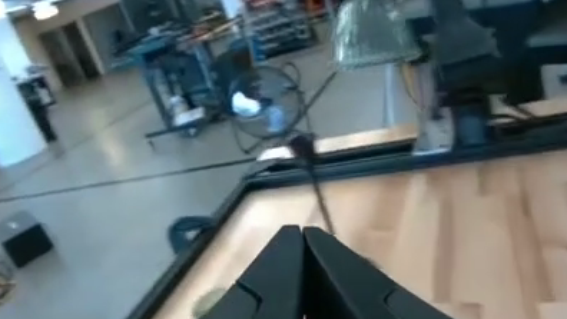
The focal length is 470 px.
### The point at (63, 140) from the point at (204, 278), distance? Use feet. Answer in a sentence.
The real-world distance between the point at (63, 140) and the point at (204, 278) is approximately 19.4 feet.

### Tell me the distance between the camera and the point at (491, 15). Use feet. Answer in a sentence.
The distance from the camera to the point at (491, 15) comes out to 2.9 feet.

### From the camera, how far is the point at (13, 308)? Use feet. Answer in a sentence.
The point at (13, 308) lies at roughly 8.1 feet from the camera.

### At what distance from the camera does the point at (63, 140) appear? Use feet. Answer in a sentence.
The point at (63, 140) is at a depth of 19.1 feet.

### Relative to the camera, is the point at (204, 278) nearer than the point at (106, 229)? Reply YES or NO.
YES

